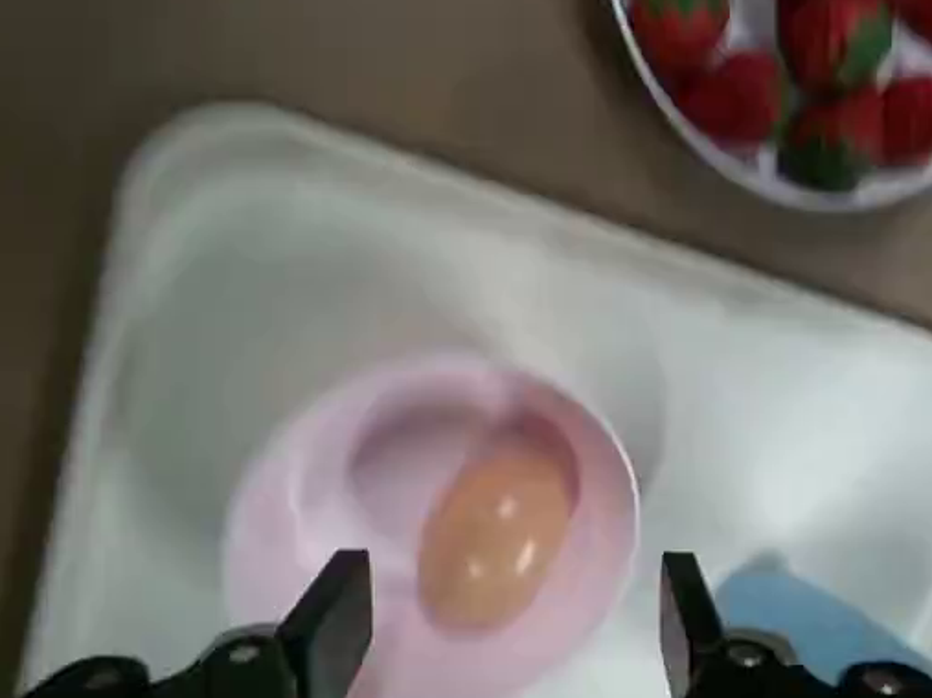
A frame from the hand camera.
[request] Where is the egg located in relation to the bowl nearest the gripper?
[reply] The egg is in the bowl.
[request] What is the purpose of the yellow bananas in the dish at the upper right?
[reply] The dish at the upper right contains red strawberries rather than yellow bananas.
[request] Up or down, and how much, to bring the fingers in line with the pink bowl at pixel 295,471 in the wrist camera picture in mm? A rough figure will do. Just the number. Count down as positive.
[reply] -11
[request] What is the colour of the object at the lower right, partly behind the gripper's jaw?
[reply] The object at the lower right is blue.
